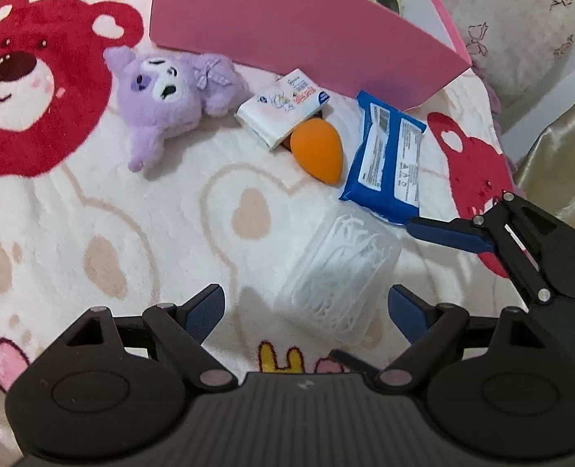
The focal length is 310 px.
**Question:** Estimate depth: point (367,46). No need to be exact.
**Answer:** About 22 centimeters.

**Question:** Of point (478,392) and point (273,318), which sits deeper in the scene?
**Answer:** Point (273,318).

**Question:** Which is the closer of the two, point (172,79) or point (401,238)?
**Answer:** Point (172,79).

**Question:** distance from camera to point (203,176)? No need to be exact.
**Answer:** About 21 centimeters.

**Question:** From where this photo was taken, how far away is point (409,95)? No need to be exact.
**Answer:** About 28 centimeters.

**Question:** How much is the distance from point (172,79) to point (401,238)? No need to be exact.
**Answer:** About 23 centimeters.

